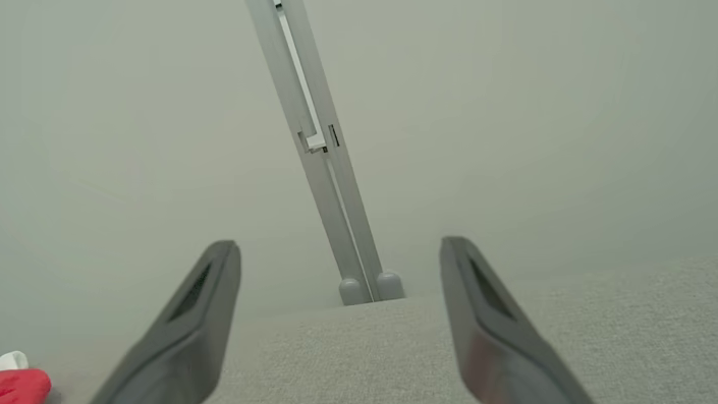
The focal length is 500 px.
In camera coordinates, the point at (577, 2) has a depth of 664 millimetres.
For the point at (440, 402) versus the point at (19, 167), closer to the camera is the point at (440, 402).
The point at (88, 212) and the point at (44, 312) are 290 millimetres apart.
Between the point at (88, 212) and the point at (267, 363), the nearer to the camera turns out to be the point at (267, 363).
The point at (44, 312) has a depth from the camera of 1007 millimetres.
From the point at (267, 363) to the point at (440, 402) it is 171 millimetres.
